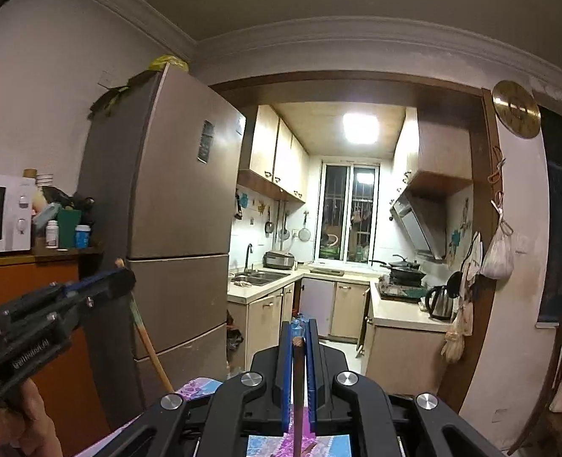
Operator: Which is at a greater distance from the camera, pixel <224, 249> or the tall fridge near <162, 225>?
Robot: Pixel <224, 249> is farther.
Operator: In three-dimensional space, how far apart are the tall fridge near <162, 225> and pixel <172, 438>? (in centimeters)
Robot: It comes to 87 cm.
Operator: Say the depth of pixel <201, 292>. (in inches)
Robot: The camera is 41 in from pixel <201, 292>.
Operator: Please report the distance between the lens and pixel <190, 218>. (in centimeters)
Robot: The camera is 96 cm from pixel <190, 218>.
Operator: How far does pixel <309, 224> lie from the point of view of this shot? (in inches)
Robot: I'd estimate 134 in.
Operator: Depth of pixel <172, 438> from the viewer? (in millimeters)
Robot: Roughly 46 mm from the viewpoint.
